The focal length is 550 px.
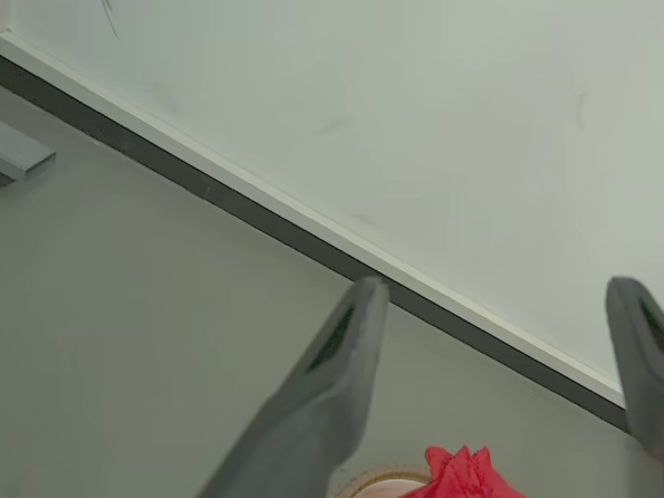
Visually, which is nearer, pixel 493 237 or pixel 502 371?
pixel 493 237

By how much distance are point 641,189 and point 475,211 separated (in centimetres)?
19.5

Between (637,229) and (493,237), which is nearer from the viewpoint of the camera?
(637,229)

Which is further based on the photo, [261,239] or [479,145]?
[261,239]

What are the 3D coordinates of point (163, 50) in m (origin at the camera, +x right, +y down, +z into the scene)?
(-0.181, -0.221, 0.674)

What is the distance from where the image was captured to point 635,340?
0.261 feet

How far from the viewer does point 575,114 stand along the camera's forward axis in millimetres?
528

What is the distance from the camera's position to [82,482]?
0.514 meters

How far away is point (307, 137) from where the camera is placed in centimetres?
67.1

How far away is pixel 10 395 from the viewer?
1.792 ft

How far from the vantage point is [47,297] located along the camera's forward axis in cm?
61.8

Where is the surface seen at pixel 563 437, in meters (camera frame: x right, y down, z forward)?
(0.322, 0.270, 0.719)

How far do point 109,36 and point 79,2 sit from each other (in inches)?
1.66

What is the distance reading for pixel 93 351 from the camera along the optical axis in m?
0.595

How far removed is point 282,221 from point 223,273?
0.100 meters

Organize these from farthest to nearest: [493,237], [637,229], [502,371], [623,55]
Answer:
[502,371] → [493,237] → [637,229] → [623,55]

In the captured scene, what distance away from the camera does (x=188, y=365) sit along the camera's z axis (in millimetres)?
616

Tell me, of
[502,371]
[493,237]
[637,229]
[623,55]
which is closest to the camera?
[623,55]

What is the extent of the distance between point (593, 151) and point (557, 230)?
0.367ft

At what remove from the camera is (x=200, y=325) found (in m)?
0.654

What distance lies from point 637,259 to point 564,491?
32.3 cm

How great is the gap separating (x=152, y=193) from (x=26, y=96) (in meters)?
0.190

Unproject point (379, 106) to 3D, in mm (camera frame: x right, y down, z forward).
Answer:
(54, -158, 611)
